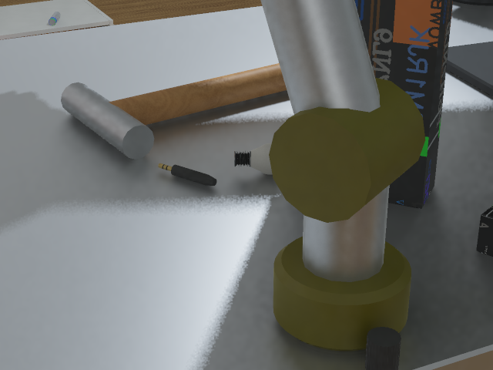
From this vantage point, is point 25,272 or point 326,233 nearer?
point 326,233

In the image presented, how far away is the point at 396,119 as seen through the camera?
44.7 cm

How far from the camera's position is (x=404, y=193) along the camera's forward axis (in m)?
0.614

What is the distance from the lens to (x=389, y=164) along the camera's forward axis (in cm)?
43.7

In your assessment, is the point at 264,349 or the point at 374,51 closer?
the point at 264,349

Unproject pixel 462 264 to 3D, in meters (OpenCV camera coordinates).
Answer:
(0.130, 0.048, 0.551)

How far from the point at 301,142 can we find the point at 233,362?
0.119m

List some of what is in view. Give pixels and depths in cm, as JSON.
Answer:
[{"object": "plug", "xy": [189, 174], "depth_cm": 64.9}, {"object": "cap", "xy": [383, 349], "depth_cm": 44.9}]

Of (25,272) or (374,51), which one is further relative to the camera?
(374,51)

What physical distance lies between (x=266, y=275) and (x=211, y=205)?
9.5 centimetres

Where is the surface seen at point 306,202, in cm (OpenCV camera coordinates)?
(2.9, 0.8, 44.9)

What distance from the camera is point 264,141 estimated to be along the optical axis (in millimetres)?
715

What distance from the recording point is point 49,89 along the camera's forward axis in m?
0.819

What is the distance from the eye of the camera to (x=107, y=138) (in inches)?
27.37

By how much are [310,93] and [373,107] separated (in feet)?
0.105

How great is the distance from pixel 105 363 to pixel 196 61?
0.470 meters

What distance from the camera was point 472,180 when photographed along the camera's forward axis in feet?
2.142

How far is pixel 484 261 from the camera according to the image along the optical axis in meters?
0.554
